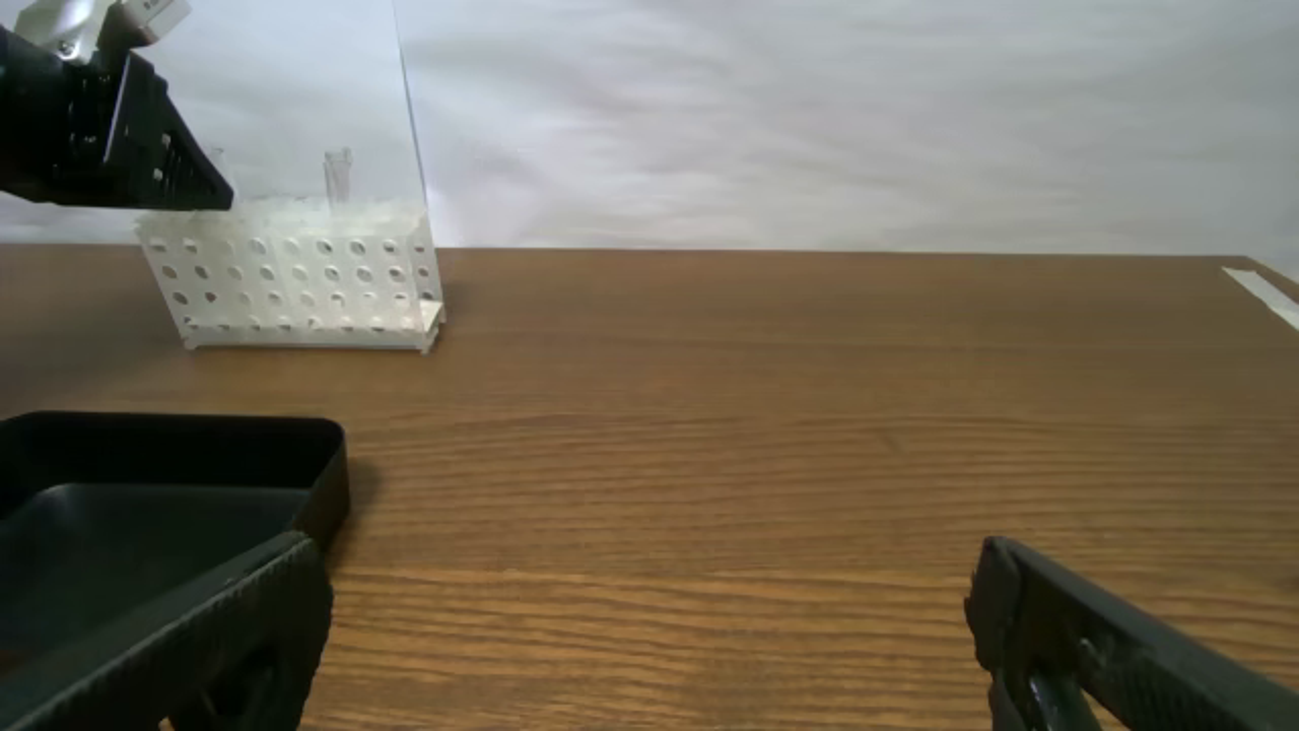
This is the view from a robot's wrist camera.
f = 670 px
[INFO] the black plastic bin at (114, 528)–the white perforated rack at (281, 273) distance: 18.6 cm
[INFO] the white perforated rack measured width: 10.0 cm
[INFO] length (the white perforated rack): 18.7 cm
